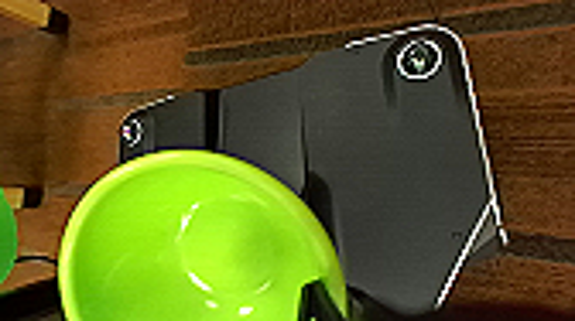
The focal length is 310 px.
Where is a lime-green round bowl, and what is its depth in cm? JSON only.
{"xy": [196, 244], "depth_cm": 16.3}
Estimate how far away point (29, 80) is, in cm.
127.3
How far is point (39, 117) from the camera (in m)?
1.228
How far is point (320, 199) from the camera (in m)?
0.450
